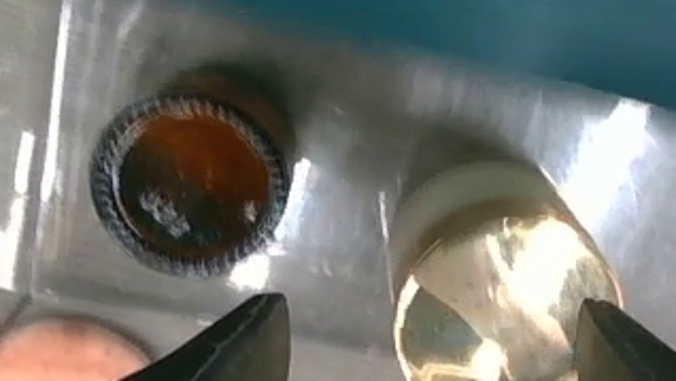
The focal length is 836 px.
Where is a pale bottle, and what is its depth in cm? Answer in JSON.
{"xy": [492, 292], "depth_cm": 18.0}
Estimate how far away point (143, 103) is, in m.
0.186
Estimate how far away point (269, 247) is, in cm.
24.0
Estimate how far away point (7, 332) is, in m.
0.240
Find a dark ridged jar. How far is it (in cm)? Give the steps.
Pixel: (190, 179)
Opposite edges: (152, 96), (241, 256)
Apparent size = √((241 − 152)² + (256 − 96)²) = 183 px
True size ≈ 4.1 cm
Depth = focal length × true size / apparent size = 836 × 4.1 / 183 = 18.7 cm
